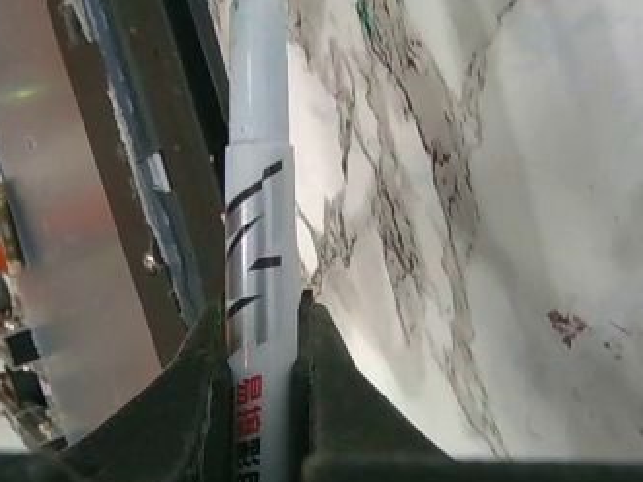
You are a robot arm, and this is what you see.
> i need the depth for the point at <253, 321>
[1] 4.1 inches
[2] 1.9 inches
1
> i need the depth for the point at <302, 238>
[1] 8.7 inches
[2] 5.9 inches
1
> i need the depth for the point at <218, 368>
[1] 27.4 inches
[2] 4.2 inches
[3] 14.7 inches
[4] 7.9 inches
2
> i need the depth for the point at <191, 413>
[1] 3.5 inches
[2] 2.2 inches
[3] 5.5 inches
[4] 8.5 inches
1
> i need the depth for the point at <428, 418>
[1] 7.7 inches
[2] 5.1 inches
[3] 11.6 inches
1
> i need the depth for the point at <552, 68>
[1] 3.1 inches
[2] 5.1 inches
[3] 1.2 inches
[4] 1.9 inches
2
